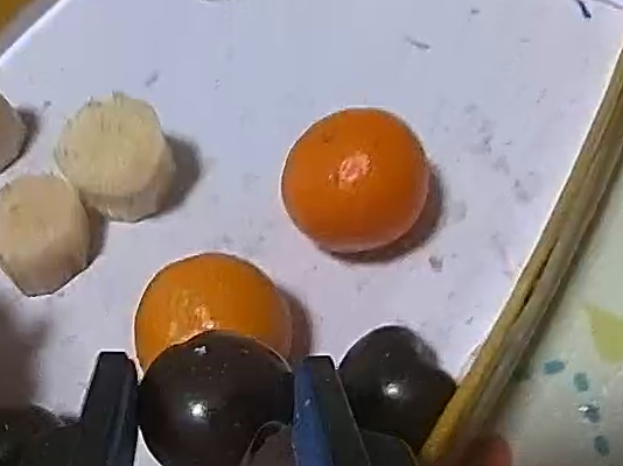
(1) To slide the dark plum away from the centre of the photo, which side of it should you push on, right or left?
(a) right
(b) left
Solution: a
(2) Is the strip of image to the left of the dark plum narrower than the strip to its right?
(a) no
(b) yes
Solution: b
